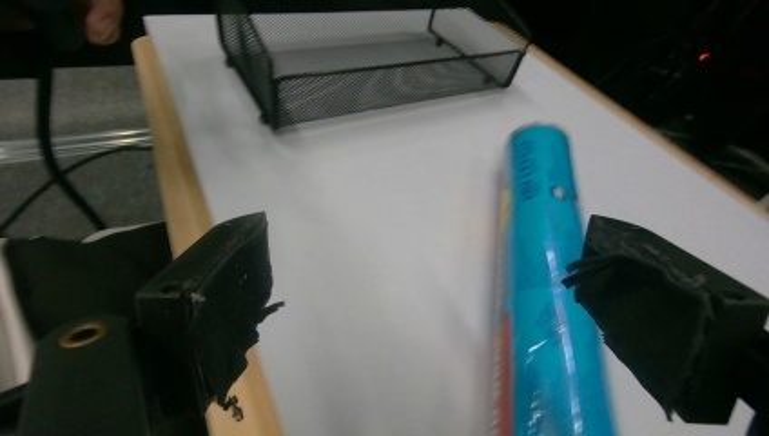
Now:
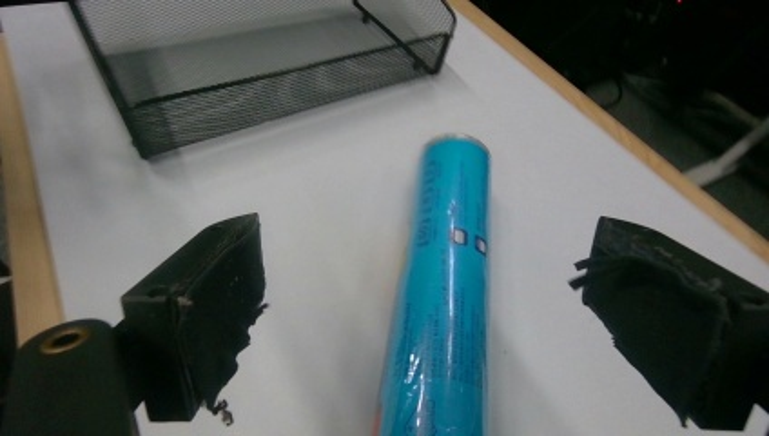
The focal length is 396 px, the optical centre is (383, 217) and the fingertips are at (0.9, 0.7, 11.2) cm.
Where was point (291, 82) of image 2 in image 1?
[377, 79]
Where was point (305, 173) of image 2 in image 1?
[400, 154]
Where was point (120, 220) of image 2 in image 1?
[255, 174]
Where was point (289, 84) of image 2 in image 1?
[375, 80]
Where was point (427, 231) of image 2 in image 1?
[528, 190]
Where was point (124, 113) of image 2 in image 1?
[256, 91]
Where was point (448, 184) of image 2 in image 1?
[543, 156]
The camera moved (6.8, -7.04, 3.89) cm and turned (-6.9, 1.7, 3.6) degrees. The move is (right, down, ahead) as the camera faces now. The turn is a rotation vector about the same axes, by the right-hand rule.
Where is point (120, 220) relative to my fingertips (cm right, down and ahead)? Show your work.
Same point in image 1: (255, 174)
Lens distortion: small
Corrected for the turn = (255, 174) rotated by (6.9, -1.7, -3.6) degrees = (235, 133)
Shift in x = 235 - 120 = 115 px
Pixels from centre = 235 - 383 = -148 px
Depth = (focal length · move right - pixels from centre · move ahead) / shift = (396 · 6.8 - (-148) · 3.89) / 115 = (2692.8 - (-575.72)) / 115 = 3268.52 / 115 = 28.4 cm
Right of the camera ≈ -19.1 cm
Down from the camera ≈ 0.2 cm
From the fingertips = (right, down, depth) - fingertips = (-19.1, 0.2, 28.4) - (0.9, 0.7, 11.2) = (-20.0, -0.5, 17.2) cm
Between the fingers? no
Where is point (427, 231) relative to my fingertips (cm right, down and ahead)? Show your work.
Same point in image 1: (528, 190)
Lens distortion: small
Corrected for the turn = (528, 190) rotated by (6.9, -1.7, -3.6) degrees = (514, 133)
Shift in y = 133 - 231 = -98 px
Pixels from centre = 133 - 217 = -84 px
Depth = (focal length · move down - pixels from centre · move ahead) / shift = (396 · (-7.04) - (-84) · 3.89) / (-98) = (-2787.84 - (-326.76)) / (-98) = -2461.08 / (-98) = 25.1 cm
Right of the camera = (x - centre x) · depth / focal length = (427 - 383) · 25.1 / 396 = 2.8 cm
Down from the camera = (y - centre y) · depth / focal length = (231 - 217) · 25.1 / 396 = 0.9 cm
From the fingertips = (right, down, depth) - fingertips = (2.8, 0.9, 25.1) - (0.9, 0.7, 11.2) = (1.9, 0.2, 13.9) cm
Between the fingers? no
